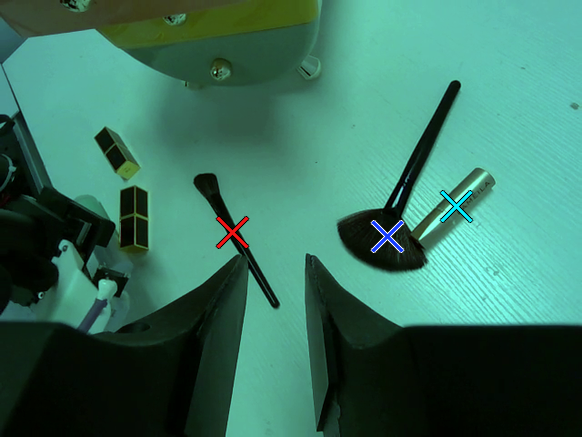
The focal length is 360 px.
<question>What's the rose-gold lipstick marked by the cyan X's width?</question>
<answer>Approximately 1.9 centimetres.</answer>
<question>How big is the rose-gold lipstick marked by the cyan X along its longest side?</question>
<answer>8.0 centimetres, roughly.</answer>
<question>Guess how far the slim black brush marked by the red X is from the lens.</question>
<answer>The slim black brush marked by the red X sits about 36.9 centimetres away.</answer>
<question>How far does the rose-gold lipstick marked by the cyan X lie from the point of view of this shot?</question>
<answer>That's 29.1 centimetres.</answer>
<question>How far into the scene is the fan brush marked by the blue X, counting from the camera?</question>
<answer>Somewhere near 30.8 centimetres.</answer>
